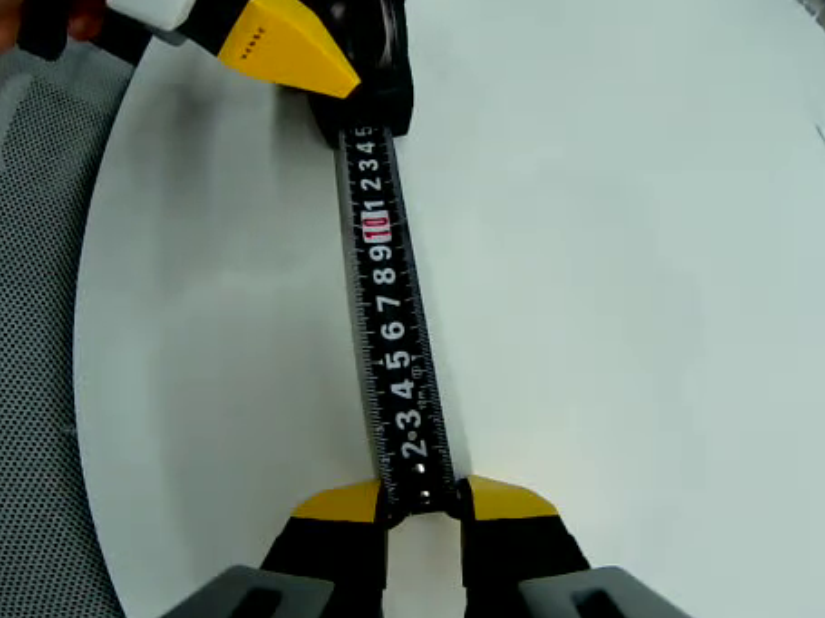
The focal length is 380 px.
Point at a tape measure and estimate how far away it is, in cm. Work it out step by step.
Position in the image: (394, 354)
Edge pixels: (353, 327), (423, 315)
Span in pixels = √((423 − 353)² + (327 − 315)²) = 71 px
Real span ≈ 2.3 cm
Depth = focal length × real span ÷ span in pixels = 380 × 2.3 ÷ 71 = 12.3 cm
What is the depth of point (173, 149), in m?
0.169
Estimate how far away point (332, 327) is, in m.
0.141
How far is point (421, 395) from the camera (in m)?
0.119
